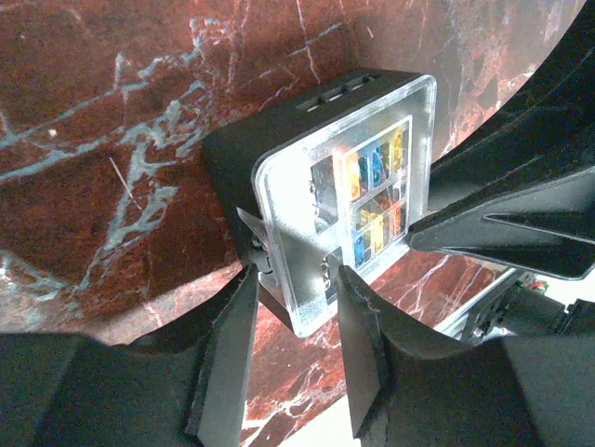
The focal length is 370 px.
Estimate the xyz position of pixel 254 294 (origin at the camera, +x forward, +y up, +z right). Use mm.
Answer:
(127, -24, -16)

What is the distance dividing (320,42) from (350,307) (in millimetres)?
102

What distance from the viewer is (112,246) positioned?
0.119 m

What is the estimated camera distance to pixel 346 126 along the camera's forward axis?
120 millimetres

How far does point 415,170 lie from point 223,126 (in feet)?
0.272

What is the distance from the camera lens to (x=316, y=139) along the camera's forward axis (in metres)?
0.114

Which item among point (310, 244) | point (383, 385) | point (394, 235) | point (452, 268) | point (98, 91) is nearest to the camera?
point (383, 385)

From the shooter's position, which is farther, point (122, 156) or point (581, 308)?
point (581, 308)

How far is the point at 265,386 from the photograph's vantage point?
208 mm

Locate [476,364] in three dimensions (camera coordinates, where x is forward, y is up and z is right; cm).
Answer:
(4.1, -1.6, 2.0)

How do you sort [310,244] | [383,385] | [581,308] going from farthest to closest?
[581,308] > [310,244] > [383,385]

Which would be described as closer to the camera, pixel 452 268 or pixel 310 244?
pixel 310 244

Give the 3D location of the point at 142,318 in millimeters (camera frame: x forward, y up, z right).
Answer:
(137, -35, -59)

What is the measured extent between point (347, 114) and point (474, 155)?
8.0 cm

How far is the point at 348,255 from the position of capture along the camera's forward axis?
0.489 feet

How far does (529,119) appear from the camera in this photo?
15.3 centimetres

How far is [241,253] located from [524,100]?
0.140m

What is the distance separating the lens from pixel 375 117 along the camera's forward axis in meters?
0.128

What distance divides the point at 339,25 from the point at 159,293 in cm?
12.7

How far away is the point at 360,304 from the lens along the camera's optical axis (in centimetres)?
10.2

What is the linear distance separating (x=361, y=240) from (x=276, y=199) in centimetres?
5.4

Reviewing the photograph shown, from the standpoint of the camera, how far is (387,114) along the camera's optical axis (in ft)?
0.430

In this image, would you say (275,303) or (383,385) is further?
(275,303)
